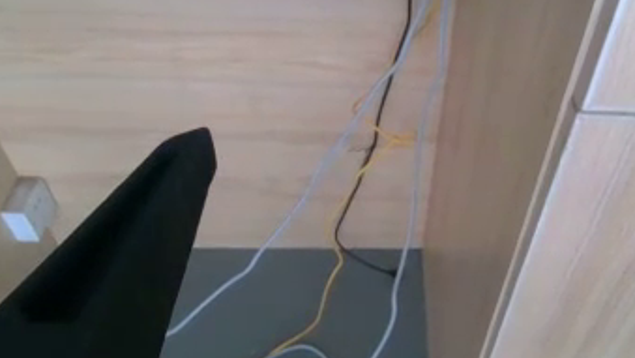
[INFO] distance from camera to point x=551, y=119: 16.1 inches
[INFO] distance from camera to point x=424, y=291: 46.4 inches
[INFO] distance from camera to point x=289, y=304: 47.0 inches
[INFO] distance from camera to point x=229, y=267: 49.5 inches
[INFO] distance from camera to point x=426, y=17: 33.0 inches
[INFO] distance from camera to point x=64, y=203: 48.8 inches
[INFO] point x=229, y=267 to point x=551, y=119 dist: 36.9 inches
